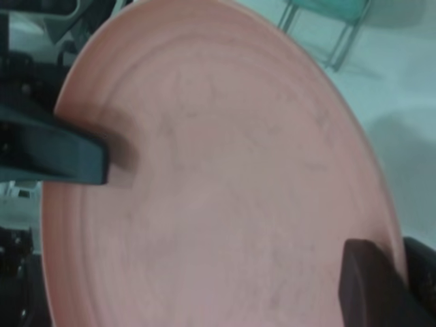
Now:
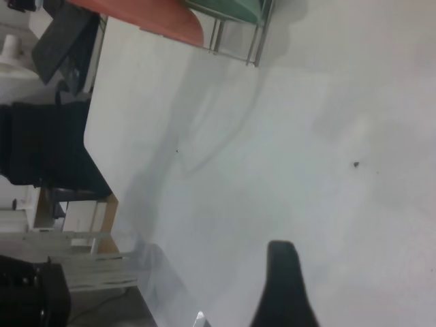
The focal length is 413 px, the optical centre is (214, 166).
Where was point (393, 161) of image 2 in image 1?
out of view
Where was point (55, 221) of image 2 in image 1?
[37, 183]
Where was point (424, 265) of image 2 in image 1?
out of view
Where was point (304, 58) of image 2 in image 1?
[413, 78]
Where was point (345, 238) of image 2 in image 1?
out of view
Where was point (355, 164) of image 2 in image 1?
out of view
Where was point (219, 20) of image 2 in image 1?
[290, 9]
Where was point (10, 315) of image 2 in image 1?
out of view
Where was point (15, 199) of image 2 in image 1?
out of view
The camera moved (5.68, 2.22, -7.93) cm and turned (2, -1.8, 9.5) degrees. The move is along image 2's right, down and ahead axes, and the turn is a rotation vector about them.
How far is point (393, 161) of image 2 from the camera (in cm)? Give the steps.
Same point in image 1: out of view, so can't triangulate
Depth ≈ 29.2 cm
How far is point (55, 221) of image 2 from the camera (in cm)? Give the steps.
Same point in image 1: (37, 183)
Lens distortion: small
With the camera's turn undone = (37, 183) rotated by (-2, 1.8, -9.5) degrees = (58, 225)
Disparity in y = 225 − 221 = 4 px, too small to triangulate
Depth ≈ 360.2 cm
